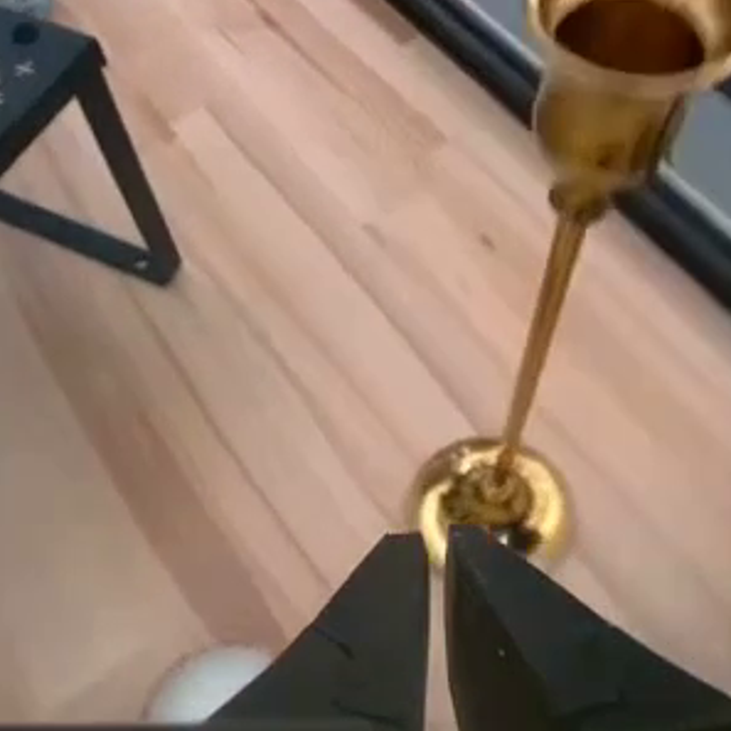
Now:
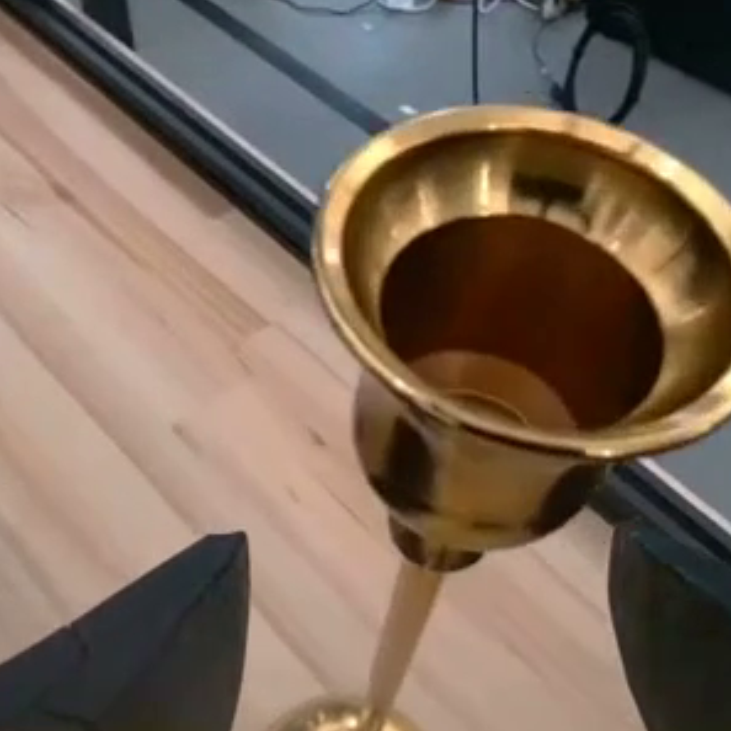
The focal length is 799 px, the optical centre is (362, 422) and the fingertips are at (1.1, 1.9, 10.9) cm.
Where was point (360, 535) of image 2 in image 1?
[510, 316]
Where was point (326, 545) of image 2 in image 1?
[484, 324]
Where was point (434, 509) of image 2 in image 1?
[573, 151]
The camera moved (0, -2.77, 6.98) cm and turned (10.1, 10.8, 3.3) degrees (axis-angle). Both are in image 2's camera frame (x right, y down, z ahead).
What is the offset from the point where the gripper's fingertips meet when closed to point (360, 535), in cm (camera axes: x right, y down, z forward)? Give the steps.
Same point in image 1: (510, 316)
Lens distortion: small
Without the rotation = (510, 316) rotated by (-10.1, -10.8, -3.3) degrees = (355, 455)
Disparity in y = 455 - 535 = -80 px
Pixels from centre = 455 - 422 = 33 px
Depth = (focal length * move down - pixels from centre * move ahead) / disparity = (799 * (-2.77) - 33 * 6.98) / (-80) = (-2213.23 - 230.34) / (-80) = -2443.57 / (-80) = 30.5 cm
Right of the camera = (x - centre x) * depth / focal length = (360 - 362) * 30.5 / 799 = -0.1 cm
Down from the camera = (y - centre y) * depth / focal length = (535 - 422) * 30.5 / 799 = 4.3 cm
From the fingertips = (right, down, depth) - fingertips = (-0.1, 4.3, 30.5) - (1.1, 1.9, 10.9) = (-1.2, 2.4, 19.6) cm
Would the fingertips close on that exact spot? no
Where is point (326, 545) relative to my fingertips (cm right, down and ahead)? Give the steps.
Same point in image 1: (484, 324)
Lens distortion: small
Without the rotation = (484, 324) rotated by (-10.1, -10.8, -3.3) degrees = (330, 464)
Disparity in y = 464 - 545 = -81 px
Pixels from centre = 464 - 422 = 42 px
Depth = (focal length * move down - pixels from centre * move ahead) / disparity = (799 * (-2.77) - 42 * 6.98) / (-81) = (-2213.23 - 293.16) / (-81) = -2506.39 / (-81) = 30.9 cm
Right of the camera = (x - centre x) * depth / focal length = (326 - 362) * 30.9 / 799 = -1.4 cm
Down from the camera = (y - centre y) * depth / focal length = (545 - 422) * 30.9 / 799 = 4.8 cm
From the fingertips = (right, down, depth) - fingertips = (-1.4, 4.8, 30.9) - (1.1, 1.9, 10.9) = (-2.5, 2.9, 20.0) cm
Would the fingertips close on that exact spot? no
